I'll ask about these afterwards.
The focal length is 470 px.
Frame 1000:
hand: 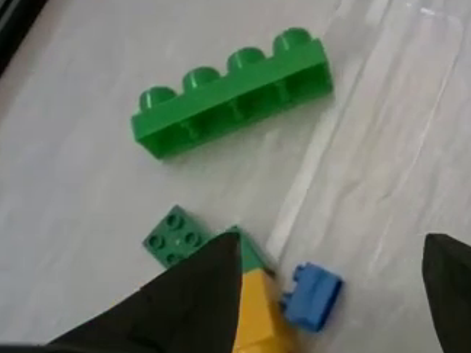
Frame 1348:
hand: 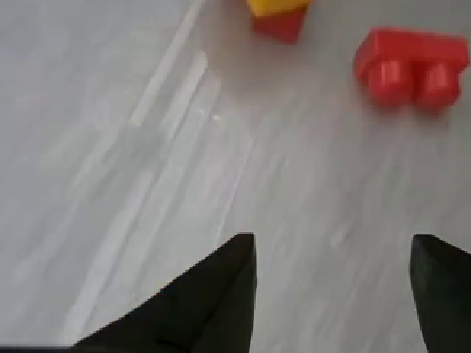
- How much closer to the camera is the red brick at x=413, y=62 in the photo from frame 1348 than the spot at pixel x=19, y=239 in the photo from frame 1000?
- 0.070 meters
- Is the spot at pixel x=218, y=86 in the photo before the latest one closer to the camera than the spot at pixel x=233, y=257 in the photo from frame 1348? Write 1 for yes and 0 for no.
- 0
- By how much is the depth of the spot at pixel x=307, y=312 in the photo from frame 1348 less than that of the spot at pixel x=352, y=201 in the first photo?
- 0.049 meters
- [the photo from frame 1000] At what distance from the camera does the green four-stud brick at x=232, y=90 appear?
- around 0.285 meters
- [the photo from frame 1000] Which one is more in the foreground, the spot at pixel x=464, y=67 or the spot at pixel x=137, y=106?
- the spot at pixel x=464, y=67
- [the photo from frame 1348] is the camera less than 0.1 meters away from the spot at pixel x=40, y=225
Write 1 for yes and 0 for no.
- 0
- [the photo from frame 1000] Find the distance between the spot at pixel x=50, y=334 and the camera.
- around 0.315 meters
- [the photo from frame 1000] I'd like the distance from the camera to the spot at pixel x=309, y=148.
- around 0.298 meters
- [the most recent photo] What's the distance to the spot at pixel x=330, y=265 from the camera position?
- around 0.245 meters
